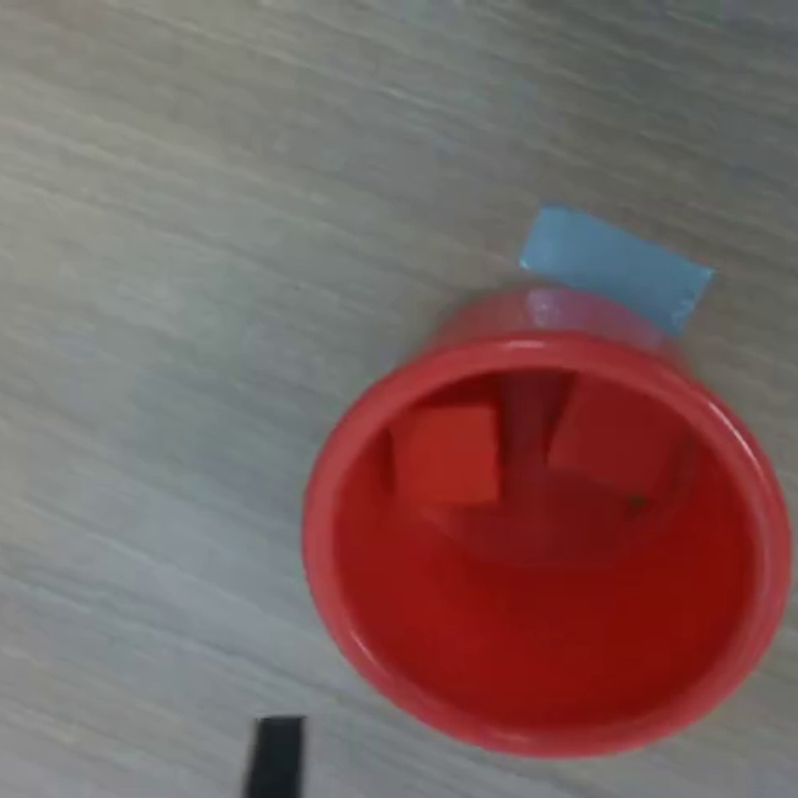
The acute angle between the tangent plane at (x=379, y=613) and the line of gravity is 5 deg.
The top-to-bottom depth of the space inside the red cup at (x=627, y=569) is 2.8 in.
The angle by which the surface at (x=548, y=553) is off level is 18 deg.
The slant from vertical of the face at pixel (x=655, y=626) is 3 deg.
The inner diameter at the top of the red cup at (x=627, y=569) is 3.4 in.
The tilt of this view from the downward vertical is 23 deg.
